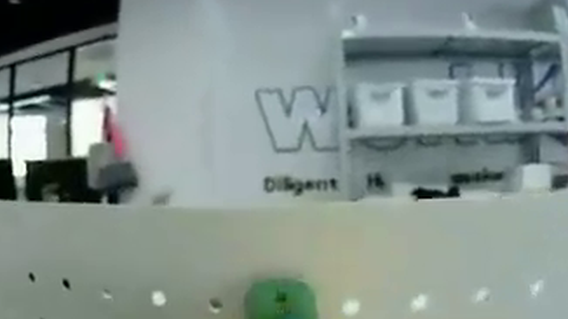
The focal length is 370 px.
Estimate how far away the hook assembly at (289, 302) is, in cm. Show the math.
True size ≈ 2.6 cm
Edge pixels: (244, 302), (316, 302)
Apparent size = 316 − 244 = 72 px
Depth = focal length × true size / apparent size = 370 × 2.6 / 72 = 13.4 cm
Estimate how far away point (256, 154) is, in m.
2.68
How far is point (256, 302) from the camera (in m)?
0.13
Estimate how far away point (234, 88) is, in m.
2.69
